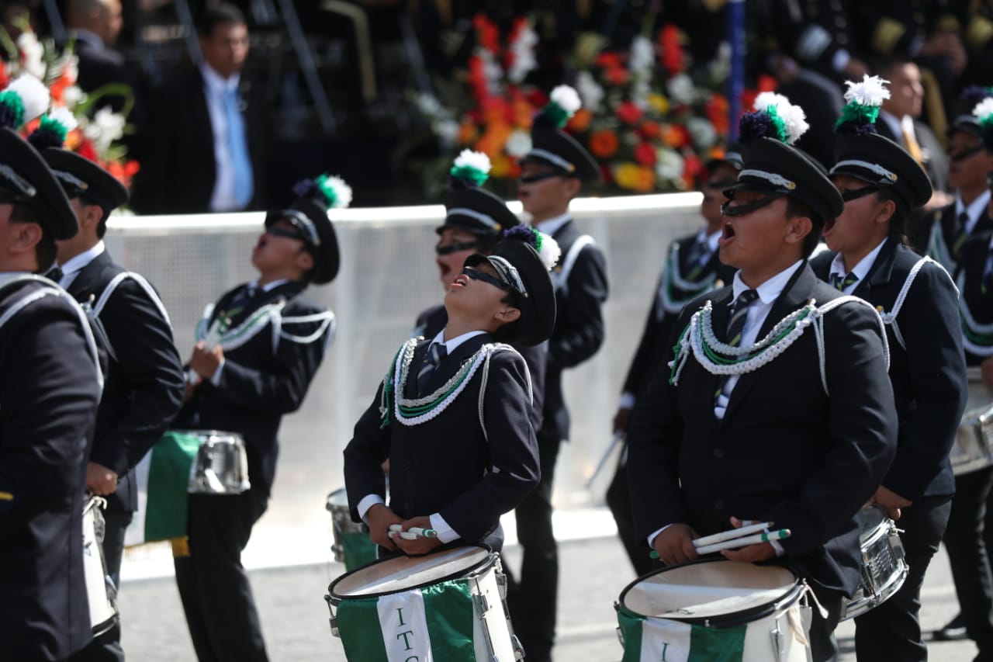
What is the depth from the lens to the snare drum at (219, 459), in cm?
1150.8
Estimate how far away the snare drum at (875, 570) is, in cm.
875.8
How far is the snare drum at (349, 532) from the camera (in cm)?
1079.7
